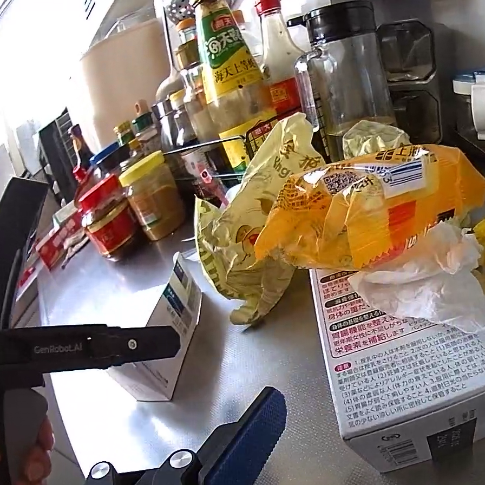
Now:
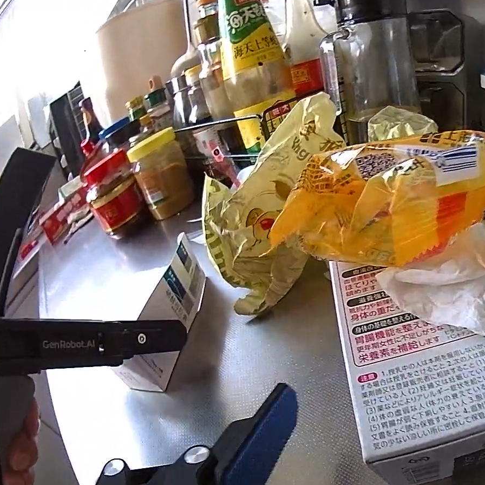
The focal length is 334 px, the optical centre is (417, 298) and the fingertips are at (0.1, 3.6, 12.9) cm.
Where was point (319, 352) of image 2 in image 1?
[308, 354]
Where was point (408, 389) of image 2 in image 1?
[378, 375]
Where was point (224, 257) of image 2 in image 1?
[218, 272]
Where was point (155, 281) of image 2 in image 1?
[155, 299]
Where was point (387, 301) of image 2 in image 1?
[359, 300]
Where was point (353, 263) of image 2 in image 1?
[329, 270]
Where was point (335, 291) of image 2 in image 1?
[314, 295]
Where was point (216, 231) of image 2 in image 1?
[209, 248]
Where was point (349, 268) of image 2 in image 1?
[326, 274]
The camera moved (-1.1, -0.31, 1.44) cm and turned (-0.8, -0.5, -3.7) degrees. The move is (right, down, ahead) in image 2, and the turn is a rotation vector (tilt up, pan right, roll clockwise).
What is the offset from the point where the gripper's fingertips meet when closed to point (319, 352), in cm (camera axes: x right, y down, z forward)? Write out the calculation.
Match in image 1: (308, 354)
Lens distortion: too large to triangulate
Depth by eye ~ 17.6 cm
Right of the camera ~ -5.3 cm
Down from the camera ~ 3.0 cm
From the fingertips = (right, down, depth) - fingertips = (-5.3, 3.0, 17.6) - (0.1, 3.6, 12.9) = (-5.4, -0.6, 4.7) cm
Between the fingers? no
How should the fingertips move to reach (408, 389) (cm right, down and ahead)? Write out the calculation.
Match in image 1: (378, 375)
Lens distortion: small
Without the rotation = (378, 375) rotated by (0.8, 0.5, 3.7) degrees = (376, 367)
Parallax in x = 376 - 408 = -32 px
Pixels from centre = 376 - 417 = -41 px
Depth = (focal length * move right - pixels from centre * move ahead) / parallax = (334 * (-1.1) - (-41) * 1.44) / (-32) = (-367.4 - (-59.04)) / (-32) = -308.36 / (-32) = 9.6 cm
Right of the camera = (x - centre x) * depth / focal length = (408 - 417) * 9.6 / 334 = -0.3 cm
Down from the camera = (y - centre y) * depth / focal length = (389 - 298) * 9.6 / 334 = 2.6 cm
From the fingertips = (right, down, depth) - fingertips = (-0.3, 2.6, 9.6) - (0.1, 3.6, 12.9) = (-0.4, -1.0, -3.3) cm
Between the fingers? maybe
